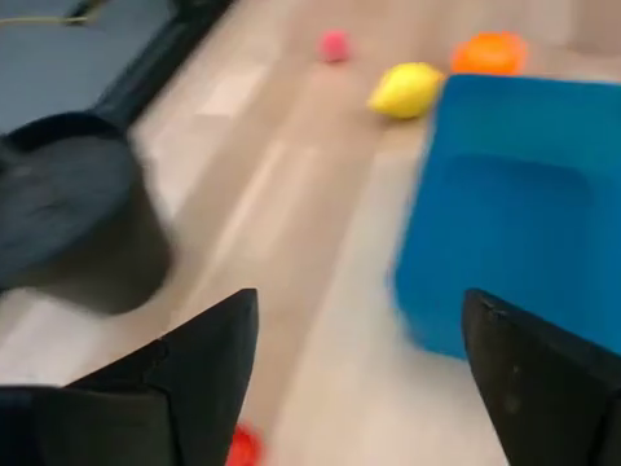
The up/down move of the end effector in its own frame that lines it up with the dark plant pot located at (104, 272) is 47 mm down.
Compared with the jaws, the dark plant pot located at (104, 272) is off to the left.
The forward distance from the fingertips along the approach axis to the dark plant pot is 125 mm.
